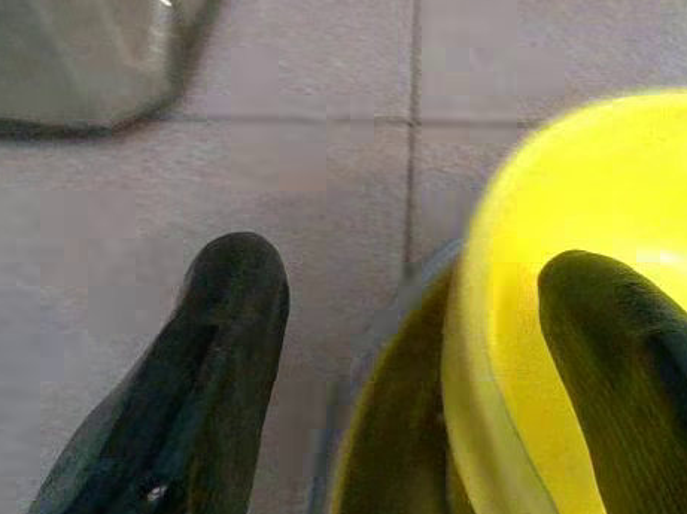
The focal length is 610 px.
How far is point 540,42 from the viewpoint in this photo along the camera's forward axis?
0.718 ft

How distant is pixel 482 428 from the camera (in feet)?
0.27

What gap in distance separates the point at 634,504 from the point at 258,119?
0.17m

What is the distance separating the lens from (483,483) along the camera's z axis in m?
0.08

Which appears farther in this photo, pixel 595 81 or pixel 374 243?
pixel 595 81

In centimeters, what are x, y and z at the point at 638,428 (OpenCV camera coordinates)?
(3.6, 2.1, 7.0)

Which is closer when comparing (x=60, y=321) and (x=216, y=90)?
(x=60, y=321)

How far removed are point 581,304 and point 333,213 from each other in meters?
0.10

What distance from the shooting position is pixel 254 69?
220mm

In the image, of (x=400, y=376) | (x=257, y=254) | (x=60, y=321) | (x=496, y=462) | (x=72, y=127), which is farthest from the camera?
(x=72, y=127)

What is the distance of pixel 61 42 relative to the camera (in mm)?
165

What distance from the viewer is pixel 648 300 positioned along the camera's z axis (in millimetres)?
80

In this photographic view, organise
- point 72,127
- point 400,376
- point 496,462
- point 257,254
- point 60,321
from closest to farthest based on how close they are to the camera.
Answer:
point 496,462 → point 257,254 → point 400,376 → point 60,321 → point 72,127

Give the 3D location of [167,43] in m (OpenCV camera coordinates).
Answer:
(-0.055, -0.067, 0.191)

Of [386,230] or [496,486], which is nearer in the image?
[496,486]

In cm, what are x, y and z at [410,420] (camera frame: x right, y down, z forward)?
(1.4, 3.4, 12.2)

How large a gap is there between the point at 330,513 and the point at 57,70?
14.2 cm

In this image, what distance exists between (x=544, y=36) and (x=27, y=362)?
0.664 ft

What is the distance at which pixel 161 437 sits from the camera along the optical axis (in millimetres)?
61

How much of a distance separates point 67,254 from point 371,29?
135mm

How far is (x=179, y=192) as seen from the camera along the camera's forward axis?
0.629ft

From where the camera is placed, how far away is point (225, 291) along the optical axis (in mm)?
88

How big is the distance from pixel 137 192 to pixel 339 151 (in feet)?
0.21
